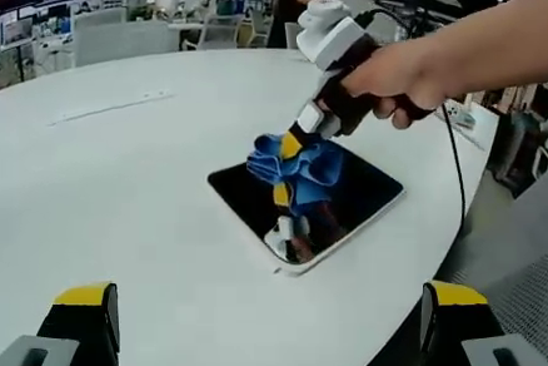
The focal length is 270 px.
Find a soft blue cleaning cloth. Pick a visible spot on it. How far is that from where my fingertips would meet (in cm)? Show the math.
Where the fingertips would meet: at (261, 285), depth ~ 12.4 cm
Soft blue cleaning cloth: at (310, 173), depth ~ 29.7 cm
Forward = object depth - fingertip depth = 29.7 - 12.4 = 17.3 cm
Right of the fingertips ~ 5.3 cm
Down from the fingertips ~ -6.1 cm
Total distance = sqrt(forward**2 + right**2 + down**2) = sqrt(17.3**2 + 5.3**2 + (-6.1)**2) = 19.1 cm
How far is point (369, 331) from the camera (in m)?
0.185
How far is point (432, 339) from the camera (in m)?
0.068
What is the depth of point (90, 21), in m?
1.334
